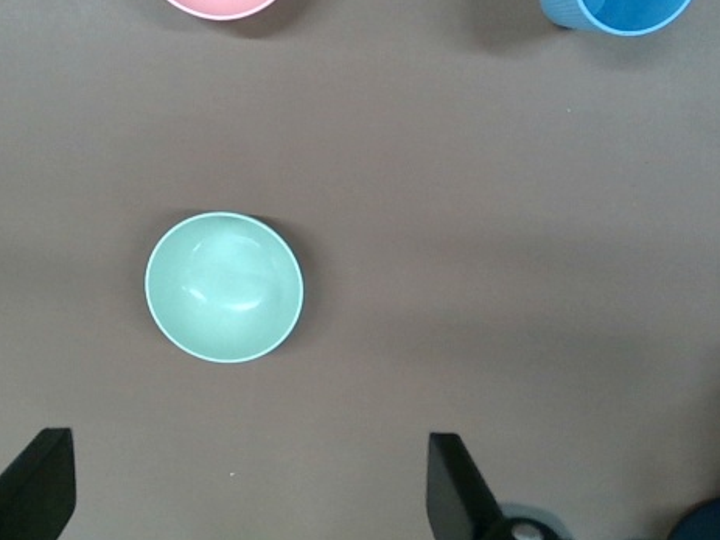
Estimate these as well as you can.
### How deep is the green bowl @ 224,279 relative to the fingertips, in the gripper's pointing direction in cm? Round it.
roughly 40 cm

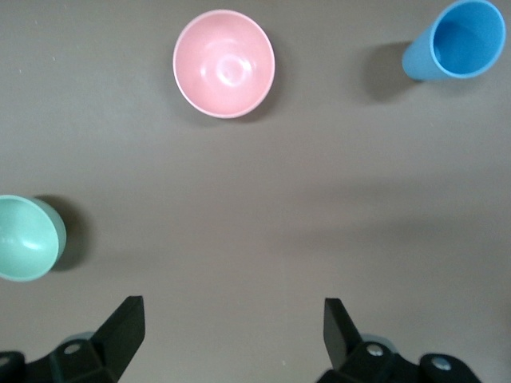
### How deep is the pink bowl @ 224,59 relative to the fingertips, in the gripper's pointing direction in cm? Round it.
roughly 32 cm

